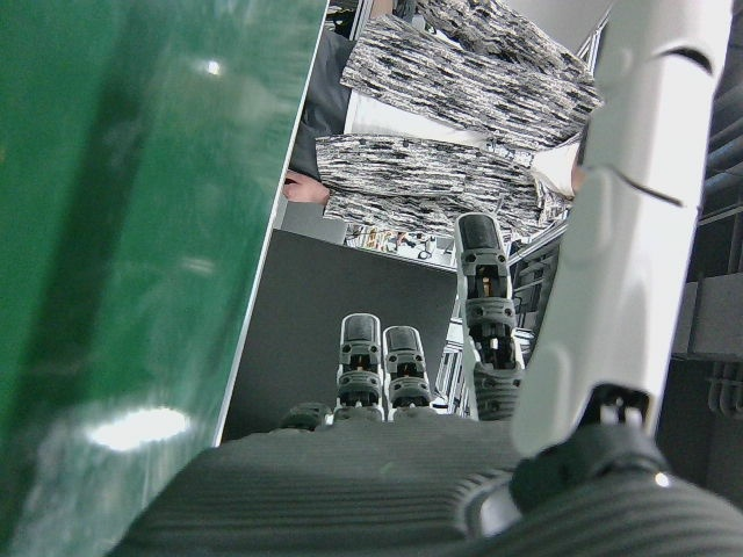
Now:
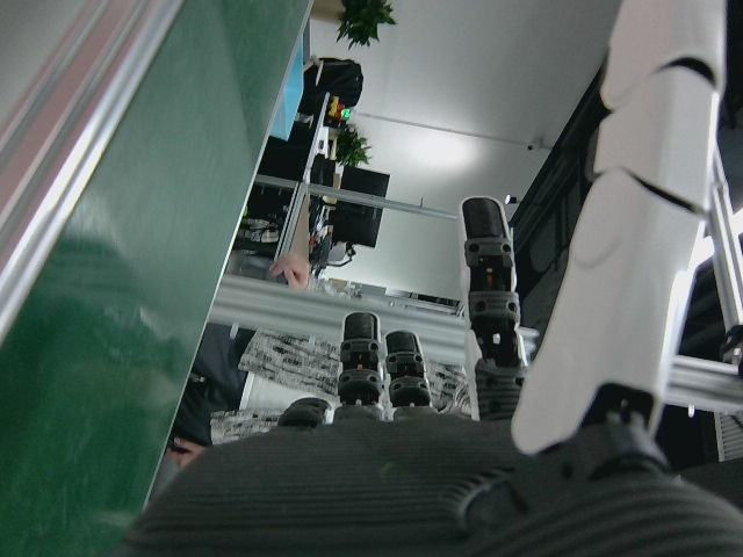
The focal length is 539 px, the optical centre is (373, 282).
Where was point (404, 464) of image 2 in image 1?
on the gripper
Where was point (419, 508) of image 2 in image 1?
on the gripper
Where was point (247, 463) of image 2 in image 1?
on the gripper
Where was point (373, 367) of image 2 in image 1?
moved
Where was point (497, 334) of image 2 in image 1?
moved
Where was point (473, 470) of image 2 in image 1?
on the gripper
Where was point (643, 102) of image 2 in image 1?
moved
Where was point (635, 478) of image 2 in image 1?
on the gripper
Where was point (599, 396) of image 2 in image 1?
on the gripper
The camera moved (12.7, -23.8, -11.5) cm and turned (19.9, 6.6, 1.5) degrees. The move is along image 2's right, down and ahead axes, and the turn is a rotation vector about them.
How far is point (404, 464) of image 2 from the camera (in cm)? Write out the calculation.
Same point in image 1: it moves with the camera, so can't triangulate
Depth by eye ≈ 9.1 cm
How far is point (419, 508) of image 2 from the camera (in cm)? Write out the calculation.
Same point in image 1: it moves with the camera, so can't triangulate
Depth by eye ≈ 8.1 cm
